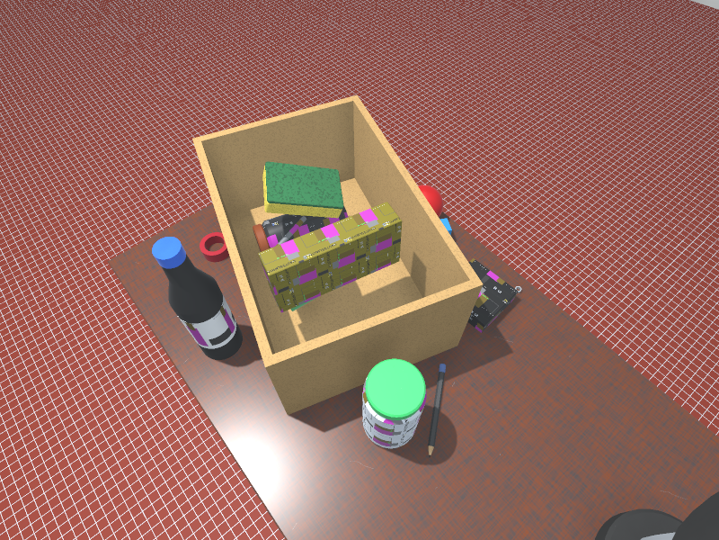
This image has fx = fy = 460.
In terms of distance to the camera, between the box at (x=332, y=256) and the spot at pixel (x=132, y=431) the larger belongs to the spot at pixel (x=132, y=431).
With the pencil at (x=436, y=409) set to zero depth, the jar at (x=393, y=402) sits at -125 millimetres.
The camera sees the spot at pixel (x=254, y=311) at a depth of 510 millimetres.
